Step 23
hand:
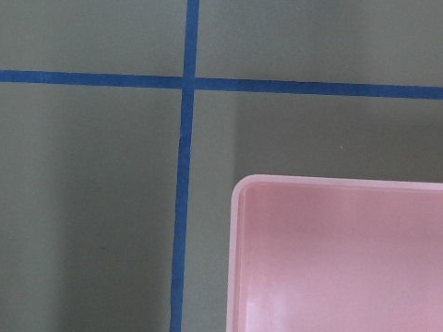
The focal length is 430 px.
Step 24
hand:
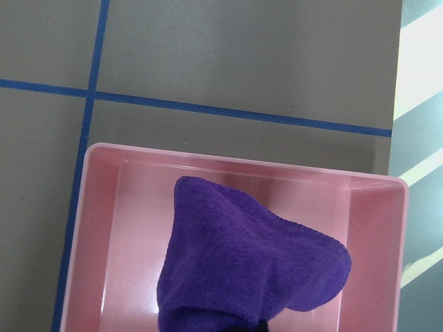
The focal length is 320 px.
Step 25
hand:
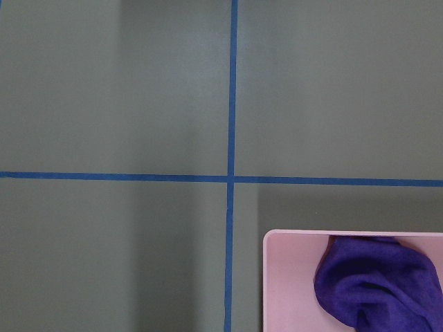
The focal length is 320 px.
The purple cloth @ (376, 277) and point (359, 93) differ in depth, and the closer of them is the purple cloth @ (376, 277).
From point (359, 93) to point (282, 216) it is 22.7 cm.
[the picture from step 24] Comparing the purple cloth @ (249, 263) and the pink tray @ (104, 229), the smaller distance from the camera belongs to the purple cloth.
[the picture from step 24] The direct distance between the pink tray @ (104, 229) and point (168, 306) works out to 23.1 cm.
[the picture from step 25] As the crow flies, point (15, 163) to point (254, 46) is 41.9 cm.
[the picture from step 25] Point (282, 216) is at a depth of 47.2 cm.
